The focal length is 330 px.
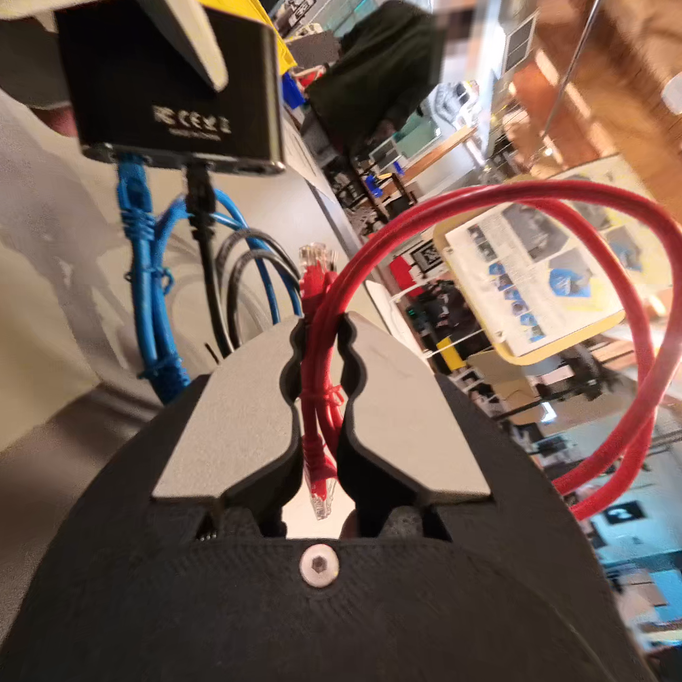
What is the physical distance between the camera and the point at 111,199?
18.9 cm

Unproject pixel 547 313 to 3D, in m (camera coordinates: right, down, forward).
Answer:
(0.386, -0.052, 0.630)

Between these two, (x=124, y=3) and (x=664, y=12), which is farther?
(x=664, y=12)

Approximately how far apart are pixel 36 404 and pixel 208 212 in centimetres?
9.6

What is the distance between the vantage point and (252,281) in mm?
281

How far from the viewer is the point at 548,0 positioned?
3.803 m

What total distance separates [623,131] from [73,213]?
520.1 cm

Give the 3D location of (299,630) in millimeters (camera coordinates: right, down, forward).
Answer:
(-6, 39, 43)

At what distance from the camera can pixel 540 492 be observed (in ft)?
0.216

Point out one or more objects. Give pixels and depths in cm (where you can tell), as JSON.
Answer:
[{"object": "poster board", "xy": [526, 271], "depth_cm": 64.4}, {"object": "coiled red cord", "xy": [632, 302]}, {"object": "blue cord", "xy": [140, 246]}, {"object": "black cord", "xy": [203, 238]}, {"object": "switch", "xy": [174, 91], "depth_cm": 11.5}]

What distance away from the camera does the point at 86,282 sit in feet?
0.494

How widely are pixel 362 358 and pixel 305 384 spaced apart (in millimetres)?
36

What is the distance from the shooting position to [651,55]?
263.6cm

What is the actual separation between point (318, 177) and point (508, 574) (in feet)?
2.710

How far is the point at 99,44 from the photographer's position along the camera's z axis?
0.103m

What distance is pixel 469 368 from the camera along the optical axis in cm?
194.9

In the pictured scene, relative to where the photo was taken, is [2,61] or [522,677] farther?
[2,61]

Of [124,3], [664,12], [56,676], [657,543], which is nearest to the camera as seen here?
[56,676]
